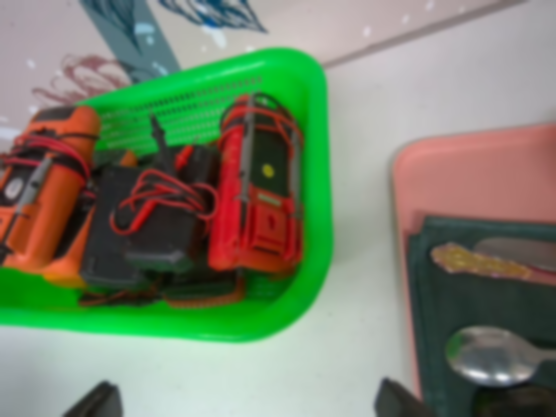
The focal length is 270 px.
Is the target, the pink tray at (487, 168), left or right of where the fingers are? Right.
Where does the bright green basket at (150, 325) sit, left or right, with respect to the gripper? Left!
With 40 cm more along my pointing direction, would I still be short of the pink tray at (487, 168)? no
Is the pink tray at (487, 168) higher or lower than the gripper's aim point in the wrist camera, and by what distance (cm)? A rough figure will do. Estimate: 3 cm up.
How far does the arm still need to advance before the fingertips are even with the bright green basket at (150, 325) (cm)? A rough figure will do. 9 cm or so.
